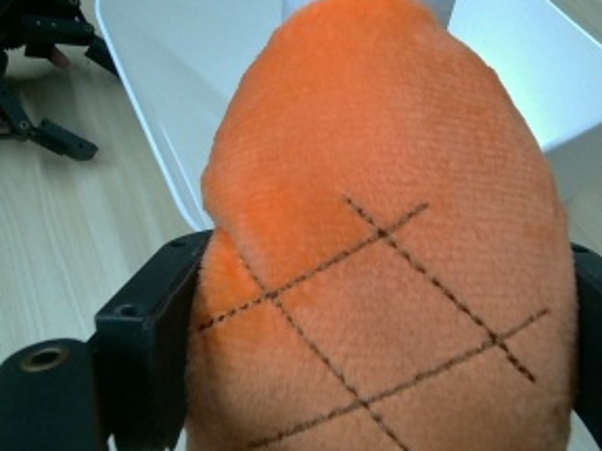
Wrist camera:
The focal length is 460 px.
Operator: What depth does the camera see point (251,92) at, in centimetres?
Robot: 8
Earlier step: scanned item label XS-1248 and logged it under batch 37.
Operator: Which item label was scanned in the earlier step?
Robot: The scanned item label was XS-1248.
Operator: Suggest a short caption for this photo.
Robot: A robot gripper holds a fuzzy orange plush object above a table.
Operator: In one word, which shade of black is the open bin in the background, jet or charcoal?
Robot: White
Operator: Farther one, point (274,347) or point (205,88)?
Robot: point (205,88)
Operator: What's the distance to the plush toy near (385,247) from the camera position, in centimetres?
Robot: 7
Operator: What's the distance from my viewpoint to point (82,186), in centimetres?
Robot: 35
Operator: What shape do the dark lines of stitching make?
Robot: The stitched lines cross each other to form a diamond-like grid.
